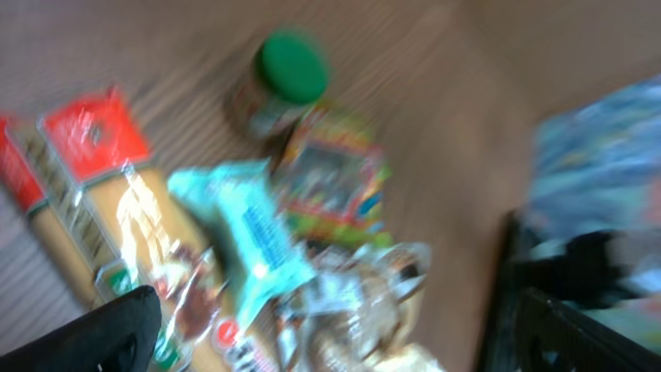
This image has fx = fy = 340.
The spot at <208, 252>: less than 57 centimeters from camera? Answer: yep
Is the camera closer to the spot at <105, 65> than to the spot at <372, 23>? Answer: yep
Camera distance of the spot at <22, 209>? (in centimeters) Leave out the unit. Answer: 20.4
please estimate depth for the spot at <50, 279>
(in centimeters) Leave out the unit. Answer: 21.1
